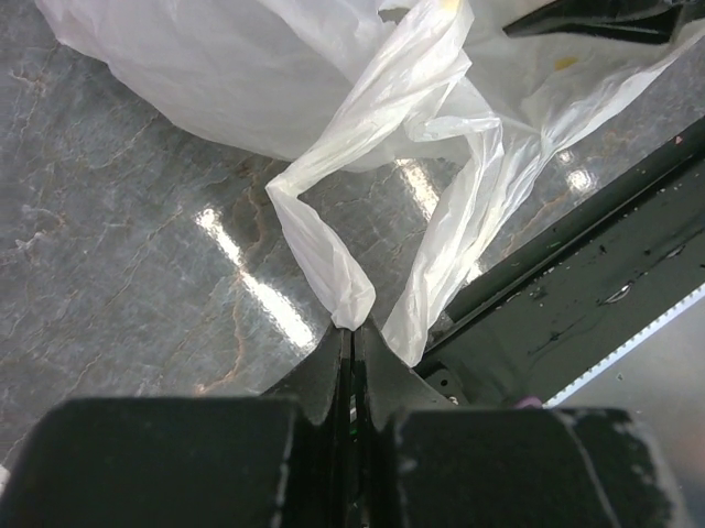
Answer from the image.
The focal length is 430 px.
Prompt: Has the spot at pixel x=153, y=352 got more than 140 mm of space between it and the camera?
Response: Yep.

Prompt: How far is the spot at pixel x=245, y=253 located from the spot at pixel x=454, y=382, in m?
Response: Looks like 0.212 m.

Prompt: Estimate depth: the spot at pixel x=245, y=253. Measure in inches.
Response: It's 13.1 in away.

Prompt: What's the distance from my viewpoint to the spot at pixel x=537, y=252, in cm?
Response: It's roughly 39.2 cm from the lens.

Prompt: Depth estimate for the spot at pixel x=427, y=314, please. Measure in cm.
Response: That's 15.8 cm.

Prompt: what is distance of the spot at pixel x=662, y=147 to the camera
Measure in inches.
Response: I'd estimate 15.6 in.

